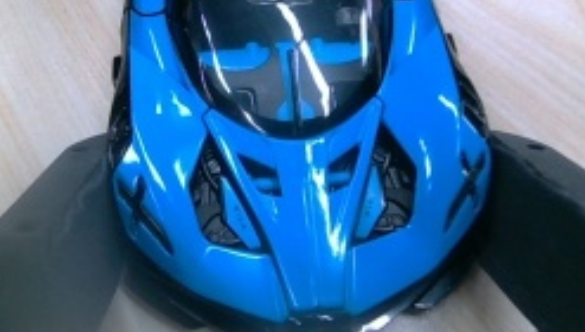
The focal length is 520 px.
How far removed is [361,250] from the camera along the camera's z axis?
0.280 feet

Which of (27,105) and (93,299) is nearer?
(93,299)

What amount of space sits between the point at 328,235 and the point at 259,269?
0.01 meters

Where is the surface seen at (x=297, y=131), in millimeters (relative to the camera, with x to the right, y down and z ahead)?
(1, -6, 90)

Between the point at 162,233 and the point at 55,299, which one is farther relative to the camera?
the point at 162,233

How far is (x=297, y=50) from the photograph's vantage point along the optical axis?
9.5 centimetres

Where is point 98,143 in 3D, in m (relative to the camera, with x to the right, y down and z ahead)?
(-0.033, -0.004, 0.084)

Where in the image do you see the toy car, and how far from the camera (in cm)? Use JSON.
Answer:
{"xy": [292, 88], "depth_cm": 9.3}

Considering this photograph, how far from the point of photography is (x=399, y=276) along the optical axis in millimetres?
86

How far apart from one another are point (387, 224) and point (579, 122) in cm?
6.3

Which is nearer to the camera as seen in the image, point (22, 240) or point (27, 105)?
point (22, 240)

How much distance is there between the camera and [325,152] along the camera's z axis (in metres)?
0.09

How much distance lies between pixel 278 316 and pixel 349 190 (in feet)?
0.08

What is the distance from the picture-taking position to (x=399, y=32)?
101mm

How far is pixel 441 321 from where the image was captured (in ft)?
0.33

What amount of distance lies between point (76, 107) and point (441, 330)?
9.1 cm

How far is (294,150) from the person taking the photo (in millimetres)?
89

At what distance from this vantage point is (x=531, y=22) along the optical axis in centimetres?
13.6
